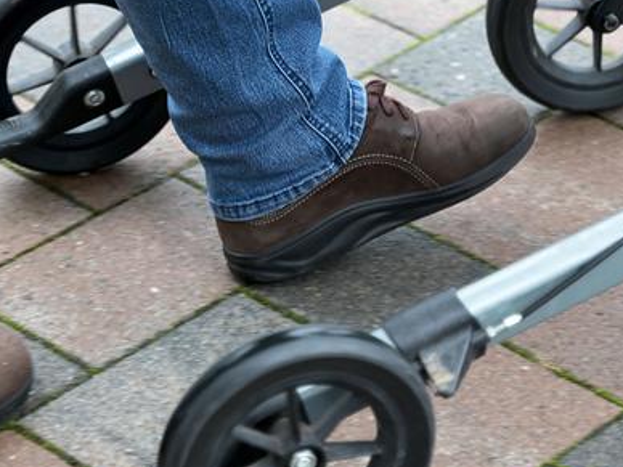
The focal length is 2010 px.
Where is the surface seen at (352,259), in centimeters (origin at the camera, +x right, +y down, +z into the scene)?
(6, 4, 278)

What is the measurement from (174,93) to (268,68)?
129 millimetres

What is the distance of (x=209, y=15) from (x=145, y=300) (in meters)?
0.44

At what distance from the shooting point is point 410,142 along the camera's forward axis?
271 cm

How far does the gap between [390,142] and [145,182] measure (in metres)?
0.44

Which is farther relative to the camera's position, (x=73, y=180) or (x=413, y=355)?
(x=73, y=180)

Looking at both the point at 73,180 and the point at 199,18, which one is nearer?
the point at 199,18

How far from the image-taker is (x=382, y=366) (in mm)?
2103

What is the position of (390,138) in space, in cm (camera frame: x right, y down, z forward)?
(11, -13, 270)

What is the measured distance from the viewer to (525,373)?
2.55 m

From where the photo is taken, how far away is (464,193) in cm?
277

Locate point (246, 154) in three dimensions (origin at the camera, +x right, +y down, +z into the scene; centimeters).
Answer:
(-8, -10, 260)

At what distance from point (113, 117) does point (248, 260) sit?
1.23 ft

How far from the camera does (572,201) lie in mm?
2869

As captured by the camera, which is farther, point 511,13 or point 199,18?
point 511,13

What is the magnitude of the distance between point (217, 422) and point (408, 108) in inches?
33.4

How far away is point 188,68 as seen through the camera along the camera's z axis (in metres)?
2.51

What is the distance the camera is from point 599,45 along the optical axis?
117 inches

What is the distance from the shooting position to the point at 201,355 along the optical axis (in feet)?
8.51

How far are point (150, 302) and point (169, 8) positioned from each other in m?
0.44

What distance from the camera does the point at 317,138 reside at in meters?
2.64
